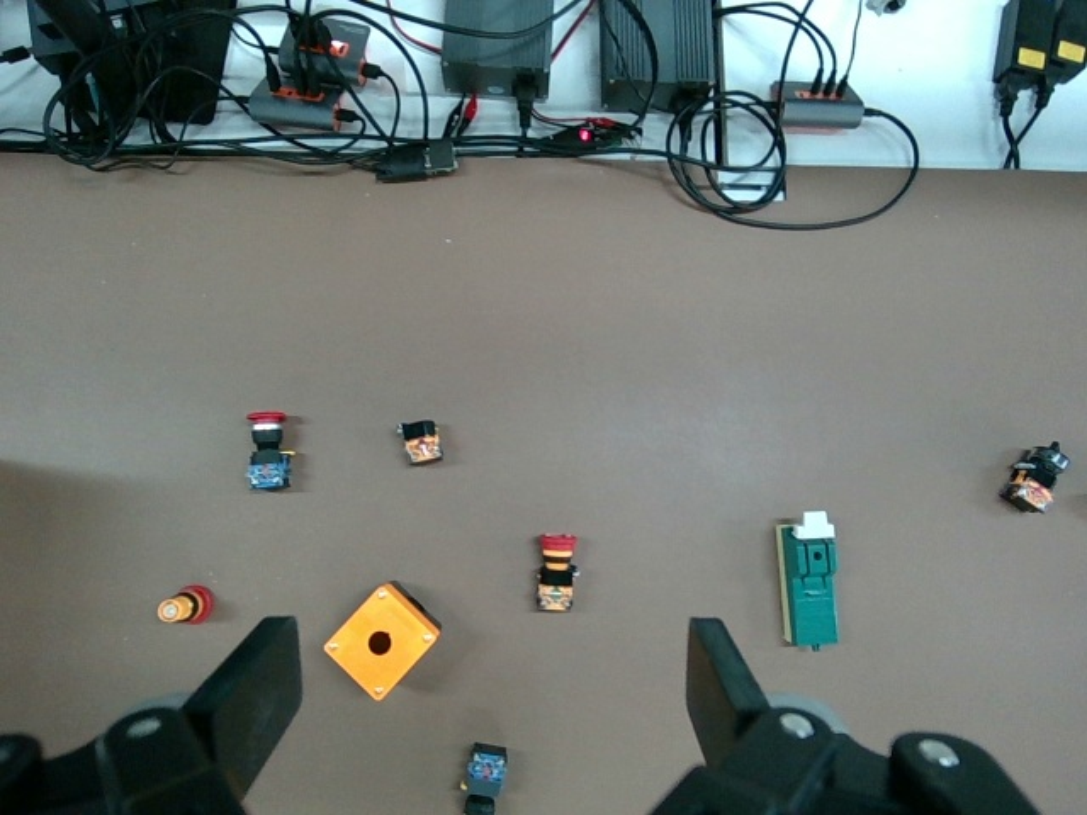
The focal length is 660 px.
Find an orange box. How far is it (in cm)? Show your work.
Position in the image: (391, 632)
Edge pixels: (350, 675), (418, 603)
Size in the image = √((418 − 350)² + (675 − 603)²) = 99 px
True size ≈ 8.7 cm
Depth = focal length × true size / size in the image = 660 × 8.7 / 99 = 58.0 cm
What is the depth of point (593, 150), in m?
0.750
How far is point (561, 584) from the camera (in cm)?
65.8
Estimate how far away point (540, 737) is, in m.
0.662
